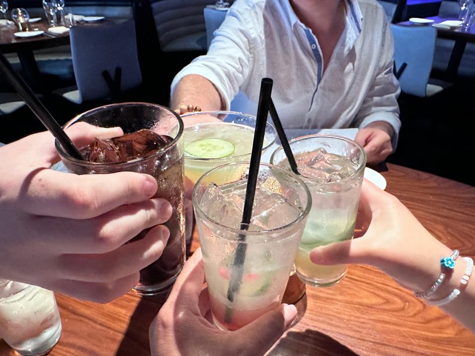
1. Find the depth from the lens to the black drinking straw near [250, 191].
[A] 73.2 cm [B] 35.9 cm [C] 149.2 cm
B
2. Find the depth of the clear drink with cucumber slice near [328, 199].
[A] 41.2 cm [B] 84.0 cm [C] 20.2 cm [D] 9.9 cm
A
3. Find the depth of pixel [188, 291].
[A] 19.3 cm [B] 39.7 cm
B
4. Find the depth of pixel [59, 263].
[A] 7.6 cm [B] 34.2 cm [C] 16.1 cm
B
